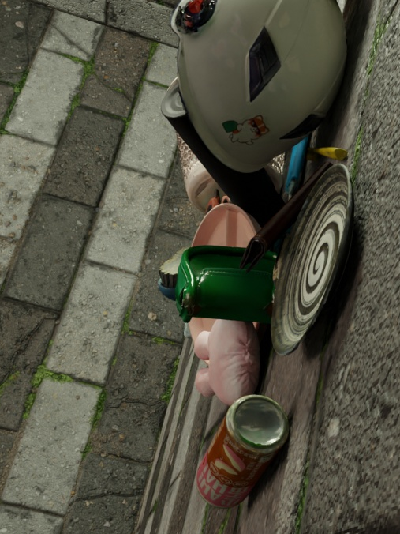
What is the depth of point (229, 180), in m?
0.939
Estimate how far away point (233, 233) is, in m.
0.984
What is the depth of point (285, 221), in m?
0.771
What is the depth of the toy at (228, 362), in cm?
91.3
